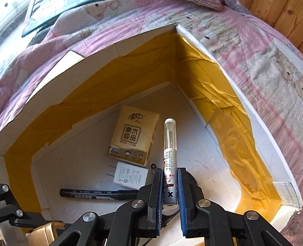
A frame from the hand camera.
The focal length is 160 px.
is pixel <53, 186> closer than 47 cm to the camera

Yep

